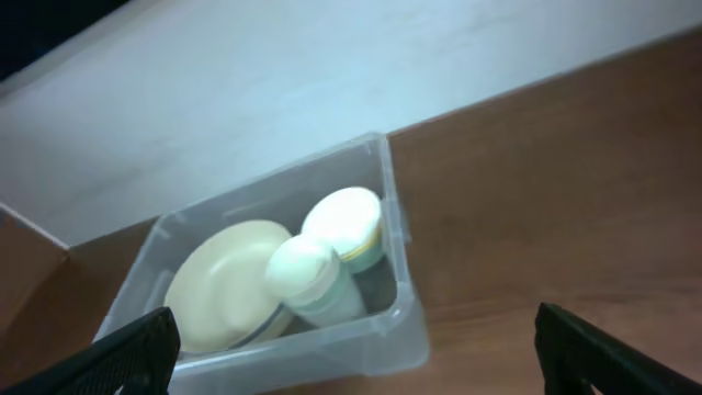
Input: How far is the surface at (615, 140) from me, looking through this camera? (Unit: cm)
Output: 47.1 cm
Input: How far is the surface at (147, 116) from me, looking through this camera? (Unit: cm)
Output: 71.2 cm
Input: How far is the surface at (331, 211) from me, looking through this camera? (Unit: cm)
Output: 51.6 cm
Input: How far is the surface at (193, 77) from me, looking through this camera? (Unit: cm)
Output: 65.5 cm
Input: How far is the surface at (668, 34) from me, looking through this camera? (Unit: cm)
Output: 57.3 cm
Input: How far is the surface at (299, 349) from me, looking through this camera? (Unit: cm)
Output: 31.0 cm
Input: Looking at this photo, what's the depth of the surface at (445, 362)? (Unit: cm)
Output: 36.7 cm
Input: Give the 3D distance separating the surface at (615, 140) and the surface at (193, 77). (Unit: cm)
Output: 68.5 cm
